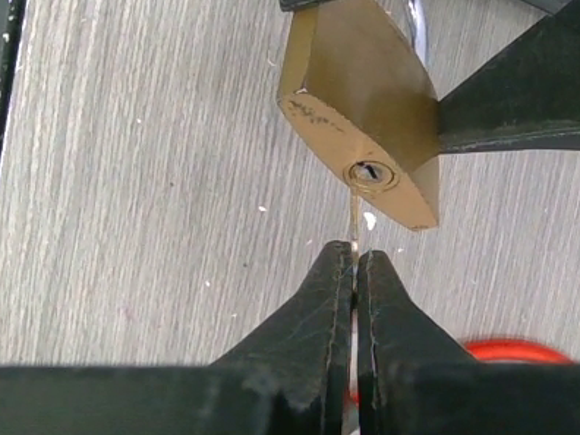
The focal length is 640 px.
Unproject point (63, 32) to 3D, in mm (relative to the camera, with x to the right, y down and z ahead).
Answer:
(-106, -87, 309)

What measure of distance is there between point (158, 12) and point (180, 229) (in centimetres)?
11.0

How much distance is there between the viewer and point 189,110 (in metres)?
0.329

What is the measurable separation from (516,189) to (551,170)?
0.028 m

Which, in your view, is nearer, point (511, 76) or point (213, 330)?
point (511, 76)

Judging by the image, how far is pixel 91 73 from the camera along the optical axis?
1.035ft

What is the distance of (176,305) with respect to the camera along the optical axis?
349mm

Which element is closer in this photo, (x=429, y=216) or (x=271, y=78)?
(x=429, y=216)

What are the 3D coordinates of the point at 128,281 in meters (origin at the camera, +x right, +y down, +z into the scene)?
(-0.082, 0.033, 0.341)

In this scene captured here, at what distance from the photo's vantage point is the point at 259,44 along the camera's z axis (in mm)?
329

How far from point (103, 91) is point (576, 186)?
28.9cm

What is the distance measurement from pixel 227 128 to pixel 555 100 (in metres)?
0.193

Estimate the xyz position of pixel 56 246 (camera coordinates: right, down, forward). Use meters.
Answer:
(-0.114, 0.014, 0.329)

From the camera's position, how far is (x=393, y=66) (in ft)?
0.574

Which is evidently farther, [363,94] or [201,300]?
[201,300]

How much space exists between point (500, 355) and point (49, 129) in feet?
0.955

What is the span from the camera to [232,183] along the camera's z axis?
0.342m

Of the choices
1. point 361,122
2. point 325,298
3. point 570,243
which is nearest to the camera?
point 325,298

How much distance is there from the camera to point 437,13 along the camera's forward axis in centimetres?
34.7

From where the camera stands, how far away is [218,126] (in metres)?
0.334

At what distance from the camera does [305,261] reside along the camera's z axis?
0.360 metres

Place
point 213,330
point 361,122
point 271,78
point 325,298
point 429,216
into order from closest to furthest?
point 325,298 → point 361,122 → point 429,216 → point 271,78 → point 213,330

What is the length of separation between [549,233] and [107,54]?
28.2cm
